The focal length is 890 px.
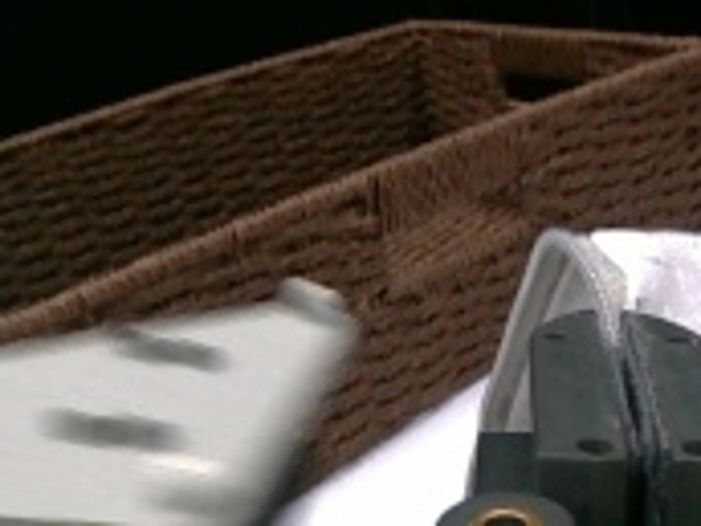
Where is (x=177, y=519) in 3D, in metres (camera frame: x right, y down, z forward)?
(-0.020, 0.030, 0.107)

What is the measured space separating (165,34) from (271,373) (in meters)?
1.068

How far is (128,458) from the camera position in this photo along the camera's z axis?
0.117 meters

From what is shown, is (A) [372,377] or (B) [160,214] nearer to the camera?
(A) [372,377]

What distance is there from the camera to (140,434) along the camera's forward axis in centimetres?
12.2

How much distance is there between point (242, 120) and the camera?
60.0 cm

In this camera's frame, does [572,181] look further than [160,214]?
No

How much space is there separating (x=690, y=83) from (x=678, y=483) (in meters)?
0.412

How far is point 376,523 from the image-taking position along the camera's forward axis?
34.7 centimetres

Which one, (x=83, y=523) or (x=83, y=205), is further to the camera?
(x=83, y=205)

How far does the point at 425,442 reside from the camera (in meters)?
0.386

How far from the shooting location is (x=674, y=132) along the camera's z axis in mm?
446

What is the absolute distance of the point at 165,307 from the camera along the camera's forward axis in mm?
321

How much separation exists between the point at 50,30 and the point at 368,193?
2.702ft

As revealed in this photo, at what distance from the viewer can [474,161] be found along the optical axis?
0.378m

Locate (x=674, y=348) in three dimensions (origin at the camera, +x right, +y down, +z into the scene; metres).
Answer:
(0.039, 0.010, 0.101)

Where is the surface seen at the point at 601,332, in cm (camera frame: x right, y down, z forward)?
(3.3, 0.9, 11.3)

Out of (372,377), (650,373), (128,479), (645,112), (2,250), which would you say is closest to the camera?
(650,373)

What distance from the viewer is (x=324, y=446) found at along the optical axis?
0.372m

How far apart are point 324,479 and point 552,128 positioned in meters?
0.185

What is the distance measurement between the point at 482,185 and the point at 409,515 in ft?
0.469

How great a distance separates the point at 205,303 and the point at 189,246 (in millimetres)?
22

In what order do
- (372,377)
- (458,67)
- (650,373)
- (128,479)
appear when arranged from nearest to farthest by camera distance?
(650,373), (128,479), (372,377), (458,67)
